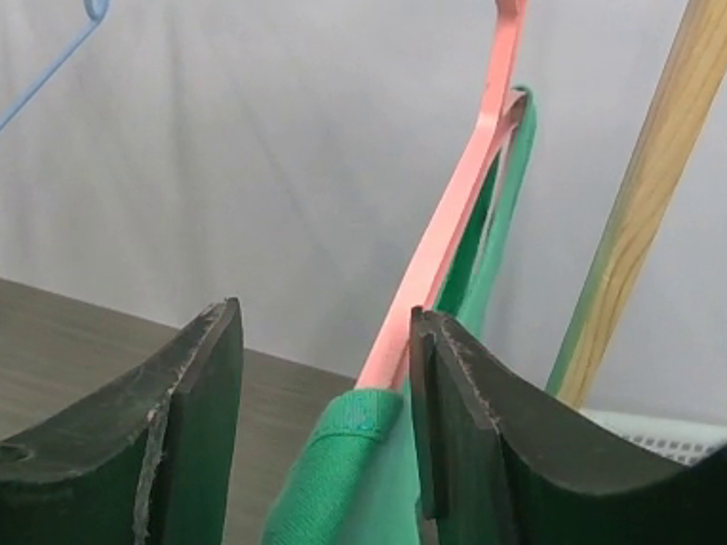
<question>Report the depth value at pixel <354, 519>. No need to be exact. Reply in plain English.</question>
<answer>Roughly 125 millimetres.</answer>
<question>What's the depth to pixel <573, 383>? No need to be exact. Reply in plain English.</question>
<answer>Maybe 340 millimetres.</answer>
<question>Is pixel <147, 183> farther from the camera than pixel <497, 387>? True or false?</question>
<answer>True.</answer>
<question>Depth to pixel <701, 313>, please. No need to be exact. Reply in plain English.</question>
<answer>It's roughly 607 millimetres from the lens.</answer>
<question>Is pixel <396, 52> farther from the camera than pixel <113, 155>, or is it the other way around? Reply in plain English.</question>
<answer>Pixel <113, 155> is further.</answer>
<question>Straight-line distance, pixel <147, 183> to pixel <701, 313>? No need to be exact. Reply in plain English.</question>
<answer>That's roughly 493 millimetres.</answer>
<question>Estimate the distance that separates pixel <396, 52> and pixel <497, 387>. No need to be exact. Reply in plain English.</question>
<answer>Roughly 459 millimetres.</answer>
